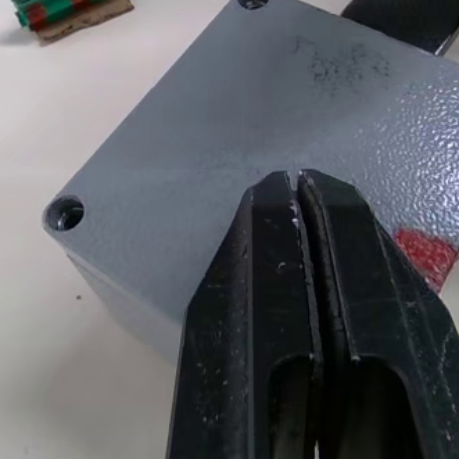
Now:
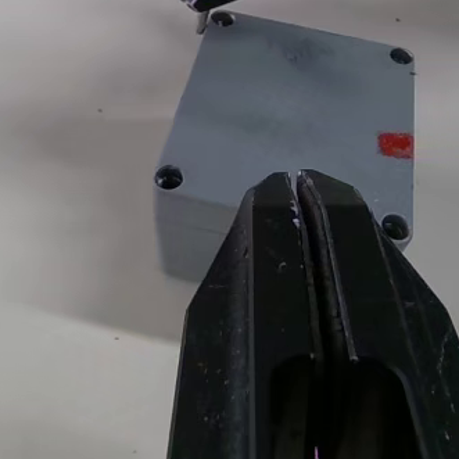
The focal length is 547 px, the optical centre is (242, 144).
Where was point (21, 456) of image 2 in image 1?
out of view
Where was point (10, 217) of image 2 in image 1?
out of view
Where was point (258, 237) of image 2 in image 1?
on the gripper
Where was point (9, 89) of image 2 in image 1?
out of view
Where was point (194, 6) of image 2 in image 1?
moved
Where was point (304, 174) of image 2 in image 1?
on the gripper
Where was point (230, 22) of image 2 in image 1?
moved
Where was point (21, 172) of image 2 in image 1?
out of view
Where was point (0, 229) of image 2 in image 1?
out of view
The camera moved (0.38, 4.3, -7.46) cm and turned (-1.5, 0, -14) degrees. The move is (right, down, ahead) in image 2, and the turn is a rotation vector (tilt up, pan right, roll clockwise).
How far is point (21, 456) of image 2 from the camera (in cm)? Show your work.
In image 1: out of view, so can't triangulate
Depth by eye ≈ 15.4 cm
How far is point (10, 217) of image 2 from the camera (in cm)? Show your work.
In image 1: out of view, so can't triangulate
Depth by eye ≈ 19.9 cm
